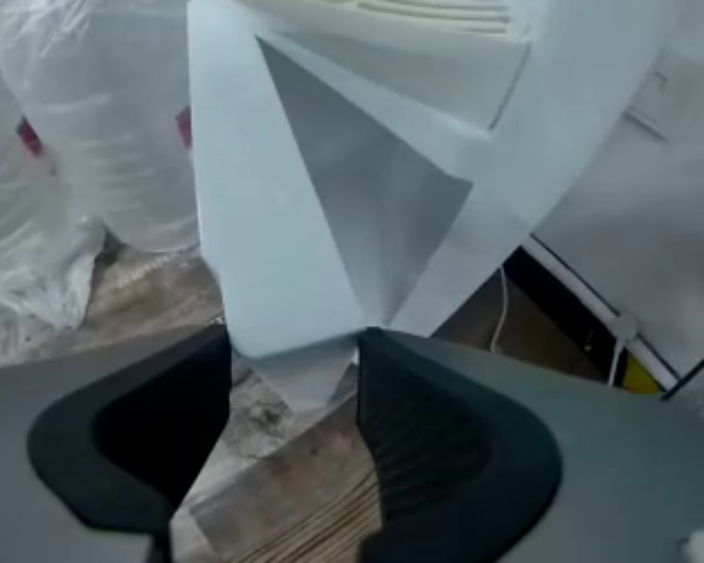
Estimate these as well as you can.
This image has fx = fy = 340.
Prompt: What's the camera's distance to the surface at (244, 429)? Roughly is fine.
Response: Around 428 mm.

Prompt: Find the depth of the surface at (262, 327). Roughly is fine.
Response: It's roughly 100 mm from the lens.

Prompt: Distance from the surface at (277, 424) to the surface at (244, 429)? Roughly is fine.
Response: Approximately 43 mm.

